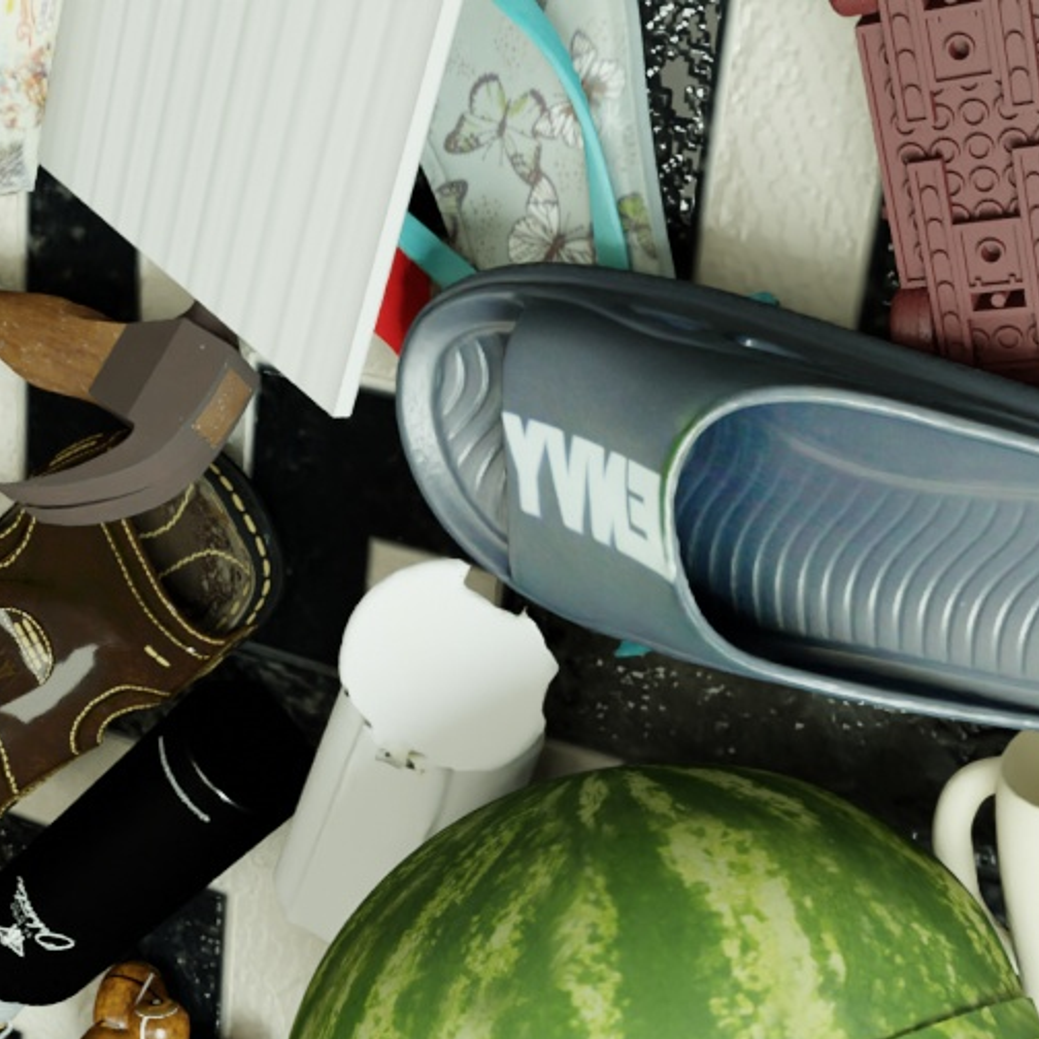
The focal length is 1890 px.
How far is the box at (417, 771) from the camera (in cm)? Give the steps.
Opposite edges: (441, 558), (332, 939)
Actual size: about 13.7 cm
Size in the image = sqrt((441 - 332)^2 + (939 - 558)^2) = 396 px
Distance from the camera = focal length * actual size / size in the image = 1890 * 13.7 / 396 = 65.4 cm
